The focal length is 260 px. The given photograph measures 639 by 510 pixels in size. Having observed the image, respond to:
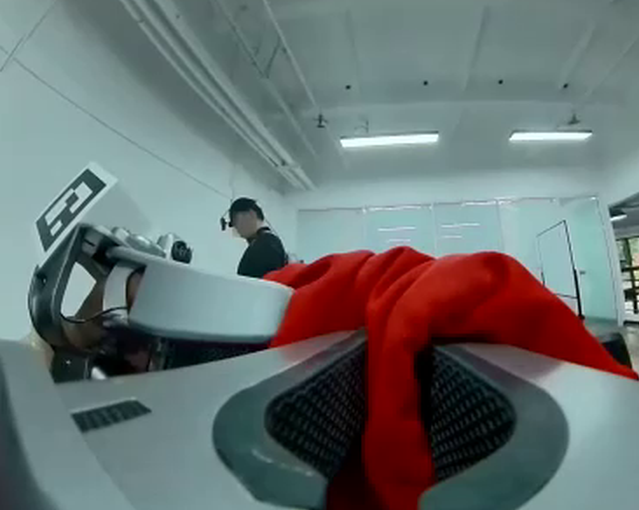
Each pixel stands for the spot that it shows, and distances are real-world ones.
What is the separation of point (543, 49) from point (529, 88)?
71.8 centimetres

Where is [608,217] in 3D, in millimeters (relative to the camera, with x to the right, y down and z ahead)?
(4872, -380, 2786)

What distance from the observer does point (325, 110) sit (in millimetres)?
3375

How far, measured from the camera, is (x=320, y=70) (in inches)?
113.78

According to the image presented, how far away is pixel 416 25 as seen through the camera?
6.485 ft

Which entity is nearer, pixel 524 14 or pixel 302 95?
pixel 524 14

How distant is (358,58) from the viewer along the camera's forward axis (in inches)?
102.01

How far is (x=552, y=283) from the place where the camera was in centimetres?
274.6

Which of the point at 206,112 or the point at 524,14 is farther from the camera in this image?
the point at 206,112

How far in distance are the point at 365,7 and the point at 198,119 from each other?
2.15m

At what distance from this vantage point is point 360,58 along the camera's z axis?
258.6 centimetres

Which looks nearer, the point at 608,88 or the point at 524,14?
the point at 524,14

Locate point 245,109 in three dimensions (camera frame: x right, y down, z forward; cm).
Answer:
(-77.5, -134.8, 233.0)

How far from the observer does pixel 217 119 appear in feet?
9.72

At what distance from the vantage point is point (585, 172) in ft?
9.60

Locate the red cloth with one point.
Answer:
(405, 325)

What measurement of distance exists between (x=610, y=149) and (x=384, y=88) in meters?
4.11

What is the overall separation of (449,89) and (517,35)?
1.18 meters
